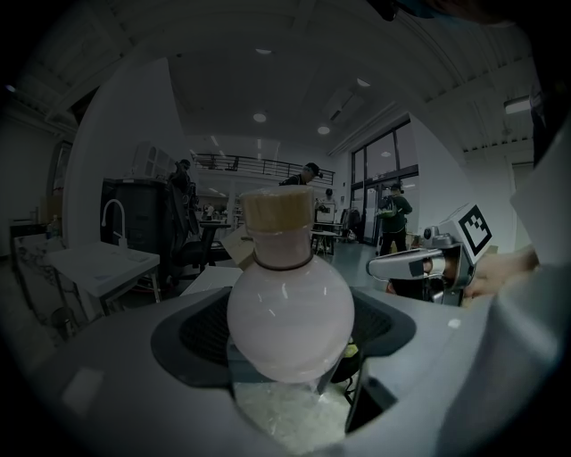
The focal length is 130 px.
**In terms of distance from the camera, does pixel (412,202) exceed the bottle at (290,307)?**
yes

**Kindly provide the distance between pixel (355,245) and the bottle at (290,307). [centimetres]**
512 cm

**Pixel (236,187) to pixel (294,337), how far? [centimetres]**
630 cm

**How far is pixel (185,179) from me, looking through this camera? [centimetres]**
111 cm

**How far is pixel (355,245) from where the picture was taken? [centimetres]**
451 cm

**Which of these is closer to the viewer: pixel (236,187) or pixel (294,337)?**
pixel (294,337)

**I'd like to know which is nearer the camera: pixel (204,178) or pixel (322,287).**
pixel (322,287)

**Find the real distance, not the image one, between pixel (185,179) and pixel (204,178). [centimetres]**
523 cm

